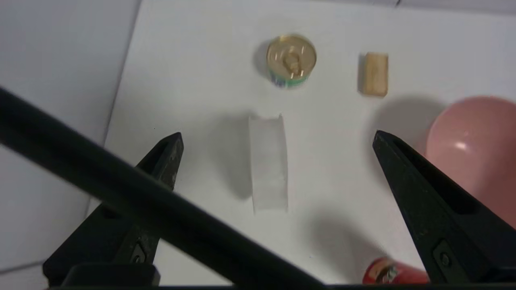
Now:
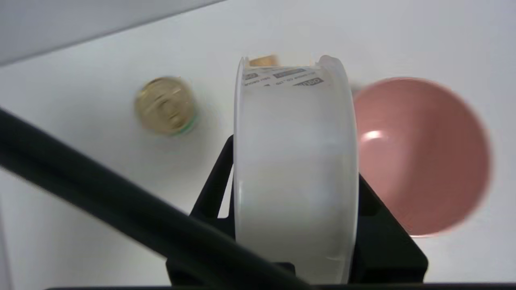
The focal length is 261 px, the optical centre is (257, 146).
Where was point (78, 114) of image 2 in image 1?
[209, 43]
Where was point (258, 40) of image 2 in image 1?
[377, 43]
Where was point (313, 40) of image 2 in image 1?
[424, 59]
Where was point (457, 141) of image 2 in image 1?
out of view
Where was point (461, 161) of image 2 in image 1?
out of view
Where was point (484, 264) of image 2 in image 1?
out of view
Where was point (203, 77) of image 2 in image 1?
[322, 54]
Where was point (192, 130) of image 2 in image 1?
[298, 90]
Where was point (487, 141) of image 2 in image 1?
out of view
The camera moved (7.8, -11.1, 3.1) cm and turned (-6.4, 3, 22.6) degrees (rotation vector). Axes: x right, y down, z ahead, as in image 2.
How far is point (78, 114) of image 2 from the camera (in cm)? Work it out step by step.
Same point in image 1: (209, 43)
Lens distortion: small
Without the rotation = (209, 43) rotated by (6.4, -3, -22.6) degrees = (148, 38)
Shift in y = 38 − 114 = -76 px
Pixels from centre = 38 − 146 = -108 px
Depth = (focal length × move down − pixels from centre × move ahead) ÷ shift = (261 × (-11.1) − (-108) × 3.1) ÷ (-76) = (-2897.1 − (-334.8)) ÷ (-76) = -2562.3 ÷ (-76) = 33.7 cm
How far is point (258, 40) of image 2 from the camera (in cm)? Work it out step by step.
Same point in image 1: (377, 43)
Lens distortion: small
Without the rotation = (377, 43) rotated by (6.4, -3, -22.6) degrees = (312, -28)
Shift in y = -28 − 40 = -68 px
Pixels from centre = -28 − 146 = -174 px
Depth = (focal length × move down − pixels from centre × move ahead) ÷ shift = (261 × (-11.1) − (-174) × 3.1) ÷ (-68) = (-2897.1 − (-539.4)) ÷ (-68) = -2357.7 ÷ (-68) = 34.7 cm
